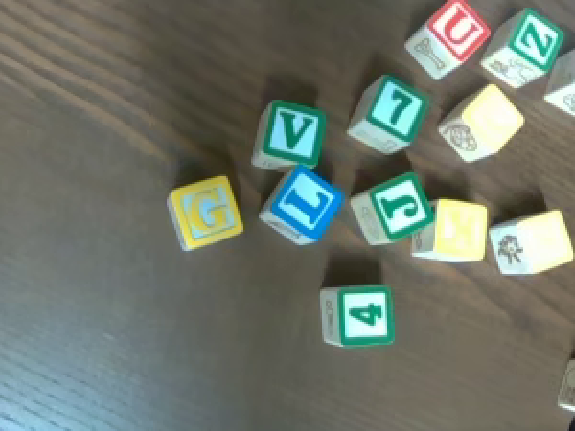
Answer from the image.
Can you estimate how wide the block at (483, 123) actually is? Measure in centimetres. About 4.0 cm, judging by the image.
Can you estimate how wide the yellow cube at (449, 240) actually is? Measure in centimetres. About 3.5 cm, judging by the image.
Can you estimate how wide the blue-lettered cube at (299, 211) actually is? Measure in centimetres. About 3.4 cm, judging by the image.
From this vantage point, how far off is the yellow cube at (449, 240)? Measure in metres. Maybe 0.339 m.
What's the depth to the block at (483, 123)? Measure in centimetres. 34.9 cm or so.
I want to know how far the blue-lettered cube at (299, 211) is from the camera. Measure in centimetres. 32.1 cm from the camera.
